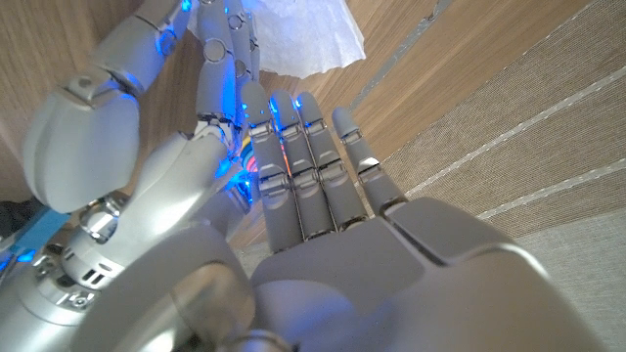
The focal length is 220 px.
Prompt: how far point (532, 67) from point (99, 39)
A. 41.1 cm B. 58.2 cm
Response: B

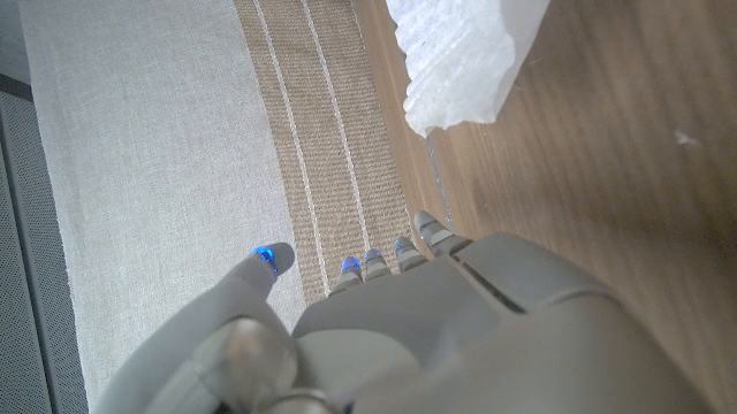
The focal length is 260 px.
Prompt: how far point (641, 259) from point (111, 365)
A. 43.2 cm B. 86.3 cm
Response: B

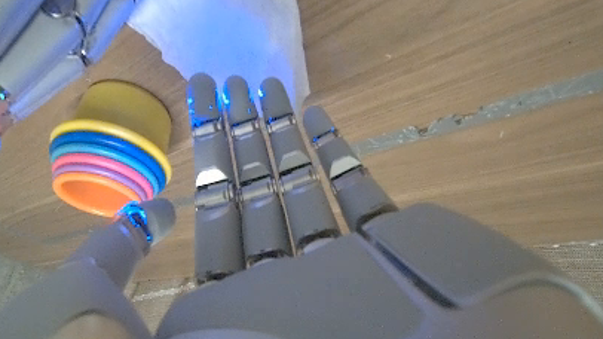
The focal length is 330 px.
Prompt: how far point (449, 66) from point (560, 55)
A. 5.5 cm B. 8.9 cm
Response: A

